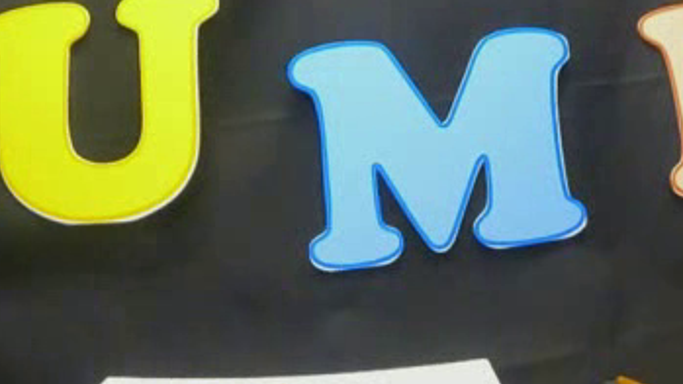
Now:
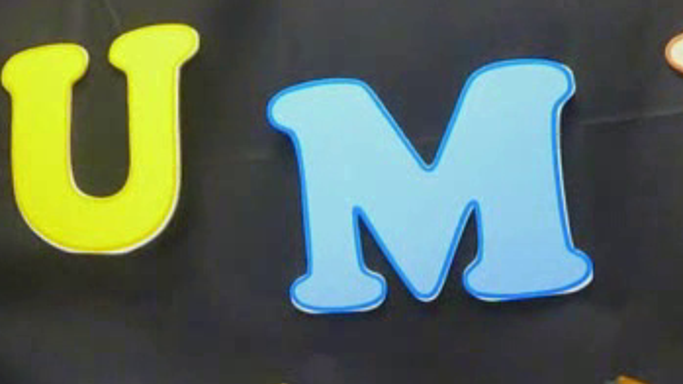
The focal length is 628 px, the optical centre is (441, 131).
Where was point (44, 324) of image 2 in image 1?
[29, 303]
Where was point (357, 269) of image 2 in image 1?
[375, 224]
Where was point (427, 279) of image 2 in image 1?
[442, 230]
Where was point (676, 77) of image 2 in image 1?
[647, 48]
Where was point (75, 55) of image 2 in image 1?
[74, 14]
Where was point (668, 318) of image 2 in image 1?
[651, 258]
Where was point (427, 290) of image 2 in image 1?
[442, 241]
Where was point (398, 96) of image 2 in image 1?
[413, 60]
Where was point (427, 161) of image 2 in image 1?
[442, 119]
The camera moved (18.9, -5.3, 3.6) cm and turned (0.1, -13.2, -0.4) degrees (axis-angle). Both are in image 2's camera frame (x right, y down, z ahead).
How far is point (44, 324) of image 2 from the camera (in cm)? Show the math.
Match in image 1: (29, 303)
Lens distortion: too large to triangulate
Depth ≈ 68.5 cm
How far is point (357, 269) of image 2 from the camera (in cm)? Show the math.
Match in image 1: (375, 224)
Lens distortion: too large to triangulate
Depth ≈ 70.3 cm
